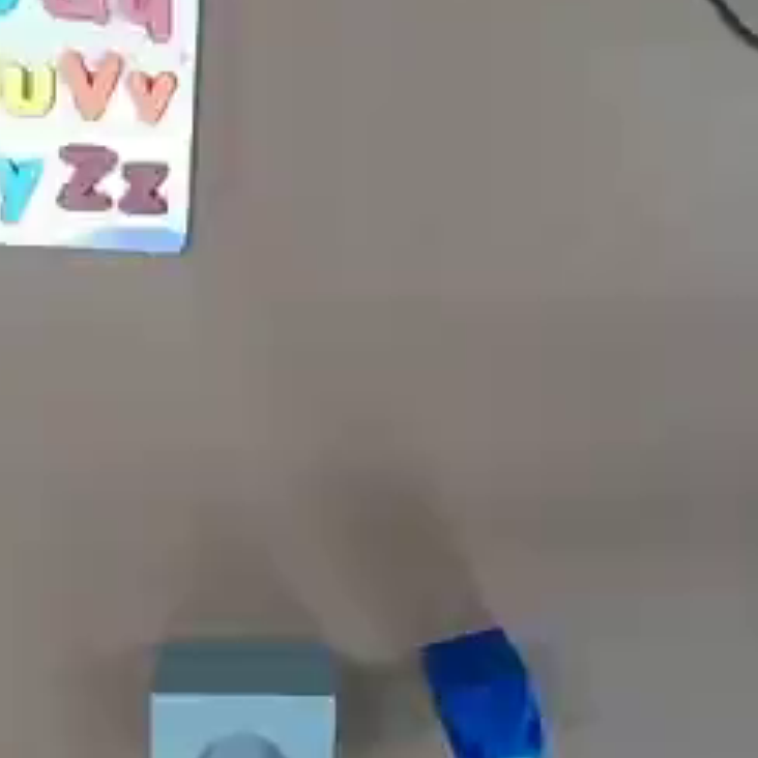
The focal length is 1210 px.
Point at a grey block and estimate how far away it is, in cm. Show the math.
Pixel: (246, 709)
Opposite edges: (153, 753), (333, 753)
Apparent size = 333 - 153 = 180 px
Actual size: about 8.9 cm
Distance = focal length * actual size / apparent size = 1210 * 8.9 / 180 = 59.8 cm
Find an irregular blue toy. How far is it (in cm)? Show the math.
Pixel: (479, 678)
Opposite edges: (443, 720), (531, 690)
Apparent size = sqrt((531 - 443)^2 + (720 - 690)^2) = 93 px
Actual size: about 4.6 cm
Distance = focal length * actual size / apparent size = 1210 * 4.6 / 93 = 59.8 cm
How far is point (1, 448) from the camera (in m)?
0.64
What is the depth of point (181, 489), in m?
0.64
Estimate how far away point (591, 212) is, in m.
0.61
